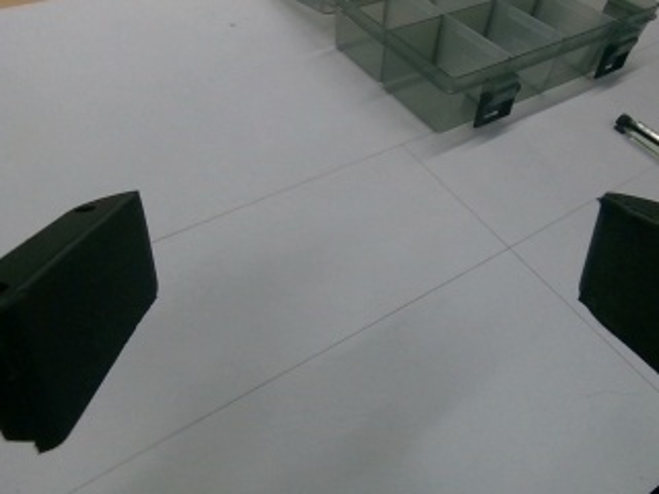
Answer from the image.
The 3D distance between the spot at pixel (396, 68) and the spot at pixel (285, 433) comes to 22.8 cm.
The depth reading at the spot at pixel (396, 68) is 28.6 cm.
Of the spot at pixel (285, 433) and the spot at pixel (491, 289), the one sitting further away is the spot at pixel (491, 289).
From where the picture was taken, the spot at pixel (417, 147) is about 27.0 cm away.
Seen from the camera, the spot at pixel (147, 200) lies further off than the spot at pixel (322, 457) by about 7.6 cm.
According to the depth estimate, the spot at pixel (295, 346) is 18.7 cm from the camera.
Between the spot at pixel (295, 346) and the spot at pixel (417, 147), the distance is 14.8 cm.
